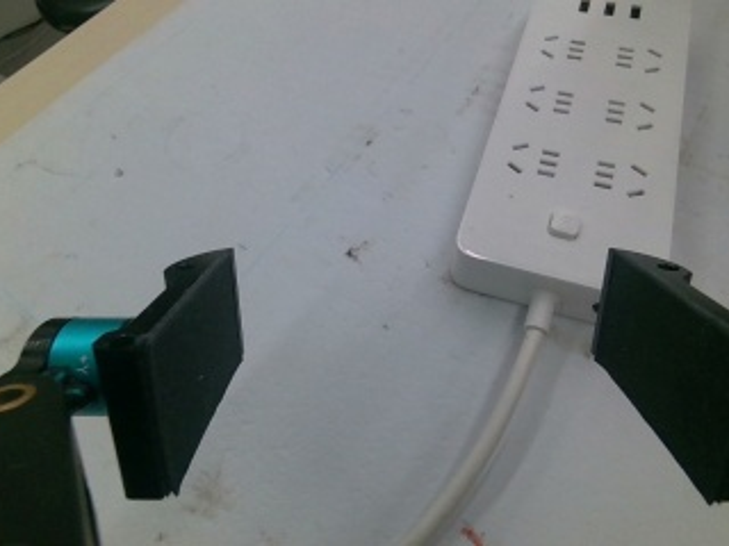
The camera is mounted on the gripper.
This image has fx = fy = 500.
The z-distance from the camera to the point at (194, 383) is 9 centimetres.
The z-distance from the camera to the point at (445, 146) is 28 centimetres.
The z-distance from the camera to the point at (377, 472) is 20 centimetres.
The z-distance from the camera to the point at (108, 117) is 32 centimetres.
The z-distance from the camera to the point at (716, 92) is 28 centimetres.
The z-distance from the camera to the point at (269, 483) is 20 centimetres.
